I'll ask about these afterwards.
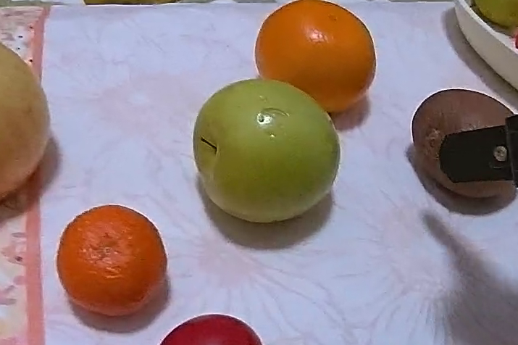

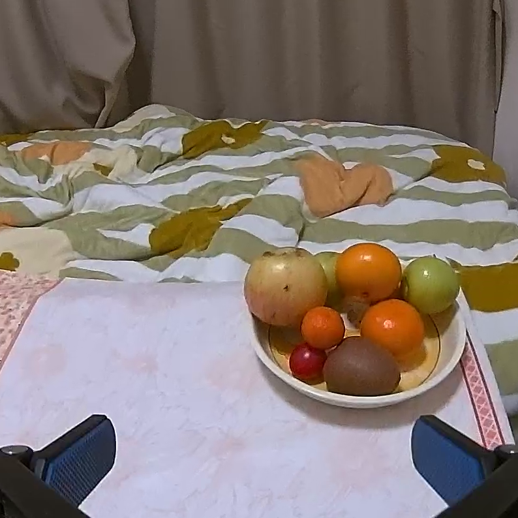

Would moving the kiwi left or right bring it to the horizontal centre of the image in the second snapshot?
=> left
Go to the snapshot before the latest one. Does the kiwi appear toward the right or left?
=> right
